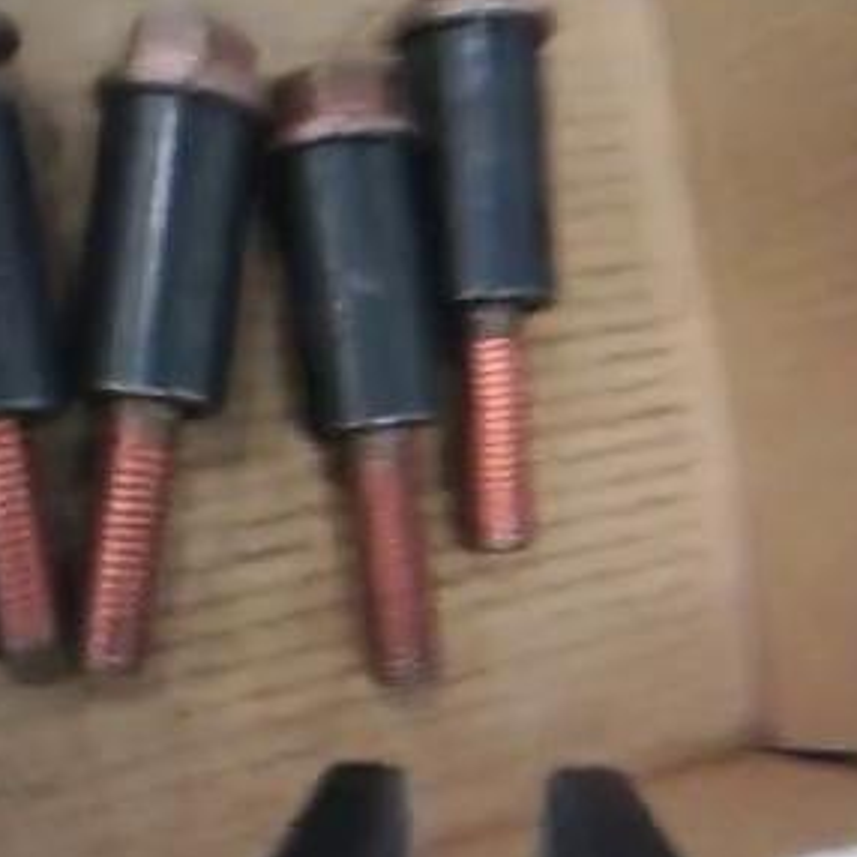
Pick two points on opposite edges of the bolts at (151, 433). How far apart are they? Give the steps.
Real span ≈ 8.9 cm
Endpoints: (130, 670), (189, 10)
Span in pixels = √((189 - 130)² + (670 - 10)²) = 663 px
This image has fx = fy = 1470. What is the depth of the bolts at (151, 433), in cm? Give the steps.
Distance = focal length · real span / span in pixels = 1470 · 8.9 / 663 = 19.7 cm
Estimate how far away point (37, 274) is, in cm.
18.4
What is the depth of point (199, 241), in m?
0.190
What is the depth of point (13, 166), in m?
0.183
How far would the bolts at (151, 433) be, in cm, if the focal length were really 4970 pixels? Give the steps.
Distance = focal length · real span / span in pixels = 4970 · 8.9 / 663 = 66.7 cm
